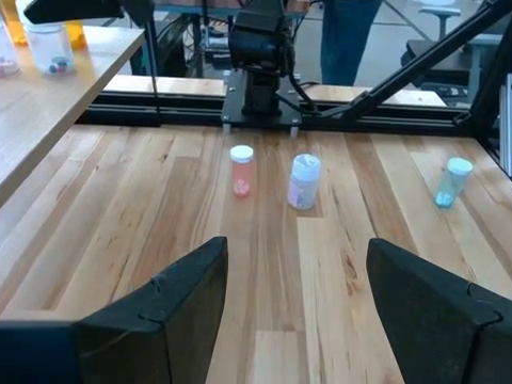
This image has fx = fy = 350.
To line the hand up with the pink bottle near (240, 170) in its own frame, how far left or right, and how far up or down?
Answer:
4.9 cm left, 5.5 cm down.
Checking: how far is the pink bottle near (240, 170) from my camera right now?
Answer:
Around 40.3 cm.
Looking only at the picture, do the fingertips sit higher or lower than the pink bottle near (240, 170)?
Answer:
Lower.
